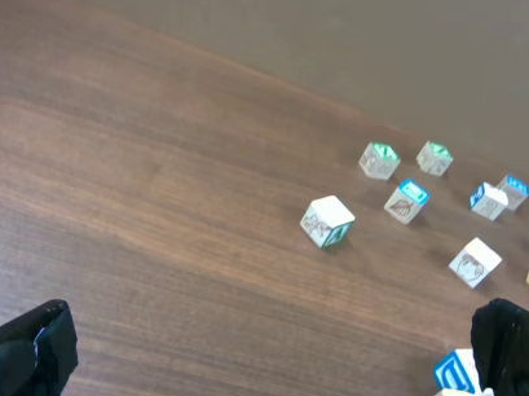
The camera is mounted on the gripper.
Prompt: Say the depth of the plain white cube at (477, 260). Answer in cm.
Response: Looking through the camera, the plain white cube at (477, 260) is about 39.0 cm away.

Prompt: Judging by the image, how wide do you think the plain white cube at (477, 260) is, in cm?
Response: The true width of the plain white cube at (477, 260) is 3.9 cm.

